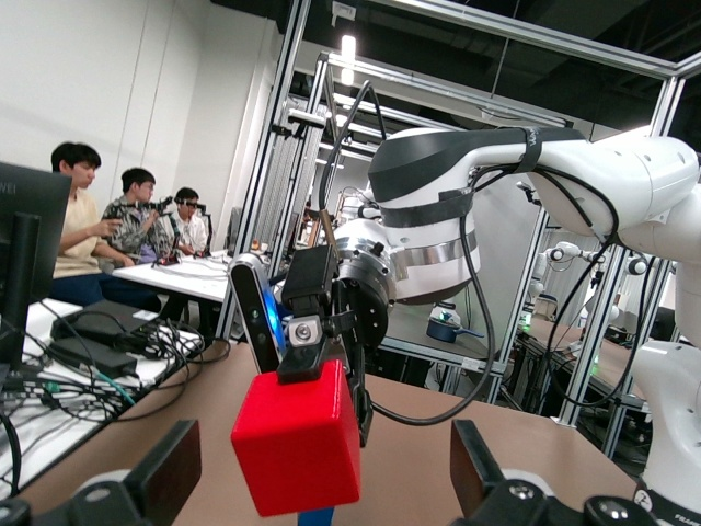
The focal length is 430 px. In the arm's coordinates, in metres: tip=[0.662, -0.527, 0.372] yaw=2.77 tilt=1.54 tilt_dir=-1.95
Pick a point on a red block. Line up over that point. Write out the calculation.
Red block: at (296, 441)
Spot straight below the gripper: below the image
Offset right in the image: about -0.011 m
Offset up in the image: about 0.087 m
Image right, in the arm's axes = (cos(yaw), sin(yaw)) = (cos(2.77), sin(2.77)) = (-0.932, 0.363)
Image up, in the arm's axes = (-sin(yaw), cos(yaw)) = (-0.363, -0.932)
Move = offset right * image right + offset up * image up = -0.011 * (-0.932, 0.363) + 0.087 * (-0.363, -0.932) = (-0.021, -0.085) m
Target = tip + move = (0.662, -0.527) + (-0.021, -0.085) = (0.641, -0.612) m
Distance to move = sqrt((-0.021)^2 + (-0.085)^2) = 0.088 m
Lined up before the move (within 0.02 m)? 0.088 >= 0.02, so no
